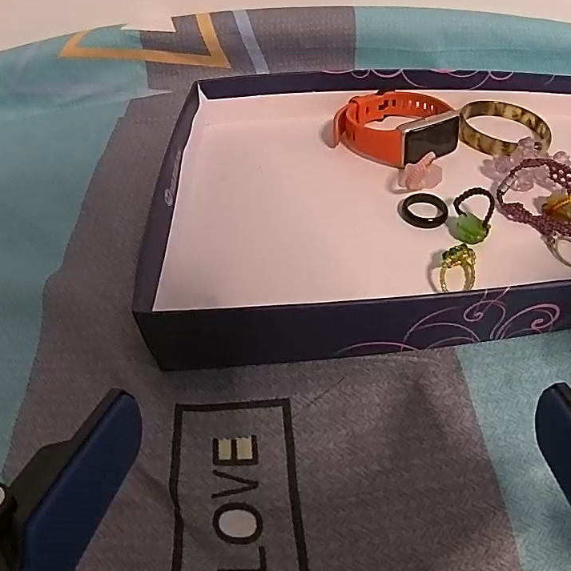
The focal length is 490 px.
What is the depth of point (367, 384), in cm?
16.7
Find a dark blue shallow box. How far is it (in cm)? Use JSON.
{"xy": [192, 330], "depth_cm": 15.4}
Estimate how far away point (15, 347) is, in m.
0.171
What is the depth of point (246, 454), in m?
0.146
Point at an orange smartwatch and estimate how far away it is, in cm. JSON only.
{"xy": [401, 146], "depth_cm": 25.0}
